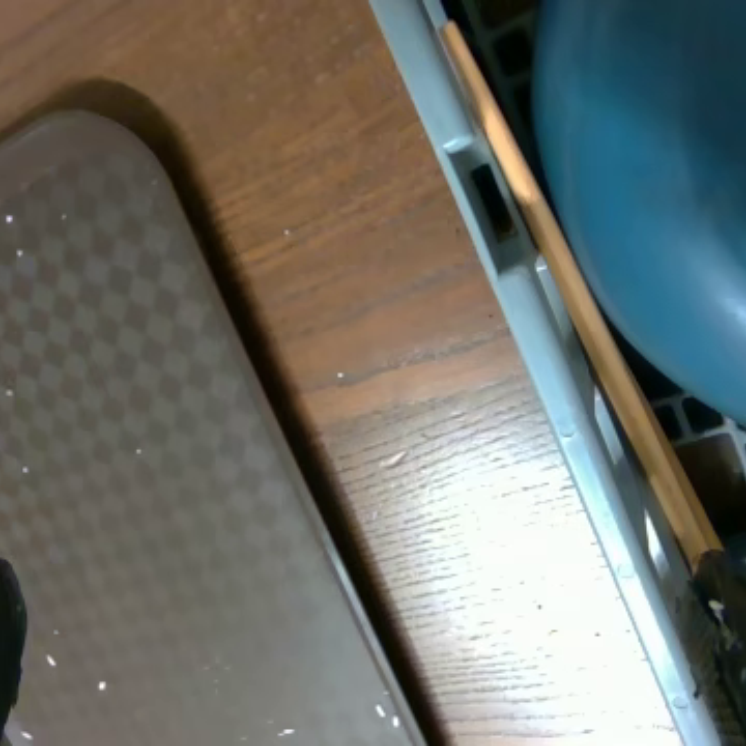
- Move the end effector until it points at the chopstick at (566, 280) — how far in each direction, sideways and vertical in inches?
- 2.2 inches right, 0.8 inches up
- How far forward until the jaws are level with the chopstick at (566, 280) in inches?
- 3.6 inches
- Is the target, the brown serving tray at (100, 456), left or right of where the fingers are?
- left
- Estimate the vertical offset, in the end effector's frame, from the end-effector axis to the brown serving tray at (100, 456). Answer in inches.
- 4.2 inches down
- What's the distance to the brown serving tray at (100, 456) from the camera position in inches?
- 13.2 inches
